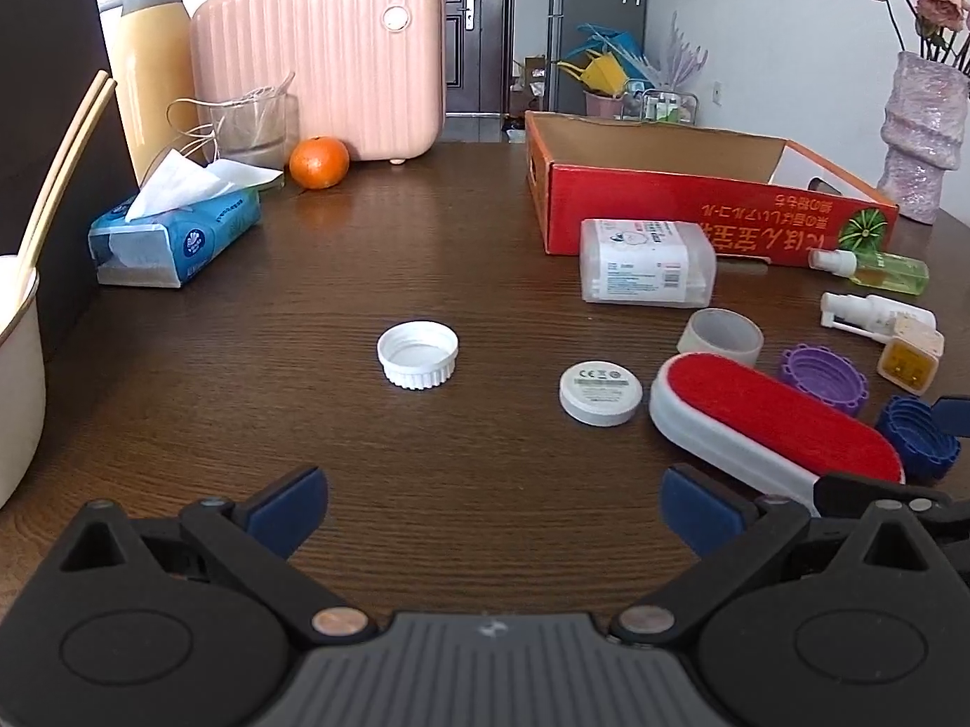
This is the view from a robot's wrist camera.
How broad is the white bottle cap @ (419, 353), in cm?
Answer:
4.0 cm
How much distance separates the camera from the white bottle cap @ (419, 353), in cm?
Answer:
26.3 cm
